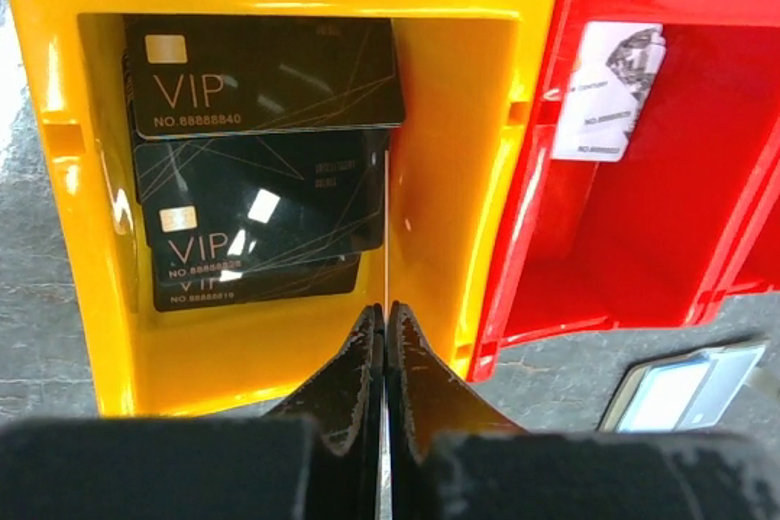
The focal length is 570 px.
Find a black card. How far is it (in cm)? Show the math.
Pixel: (209, 74)
Edge pixels: (128, 78), (396, 63)
Span in pixels = √((396 - 128)² + (78 - 63)²) = 268 px
True span ≈ 8.4 cm
Depth = focal length · true span / span in pixels = 570 · 8.4 / 268 = 17.9 cm
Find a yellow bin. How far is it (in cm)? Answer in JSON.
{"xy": [68, 49], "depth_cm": 10.7}
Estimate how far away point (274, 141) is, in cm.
18.6
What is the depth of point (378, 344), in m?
0.11
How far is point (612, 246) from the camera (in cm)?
28.5
